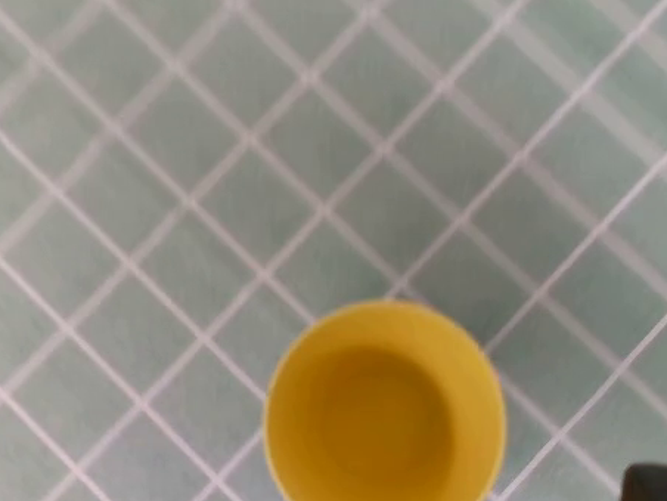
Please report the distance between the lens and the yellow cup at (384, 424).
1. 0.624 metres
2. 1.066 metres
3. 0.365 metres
3
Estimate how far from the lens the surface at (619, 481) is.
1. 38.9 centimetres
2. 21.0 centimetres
1
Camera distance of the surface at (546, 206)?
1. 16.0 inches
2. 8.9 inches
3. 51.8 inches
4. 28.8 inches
1
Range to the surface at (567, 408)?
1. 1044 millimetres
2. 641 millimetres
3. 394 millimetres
3
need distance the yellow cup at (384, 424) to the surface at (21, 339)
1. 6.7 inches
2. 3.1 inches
1
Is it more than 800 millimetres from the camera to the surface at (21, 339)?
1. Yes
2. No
2
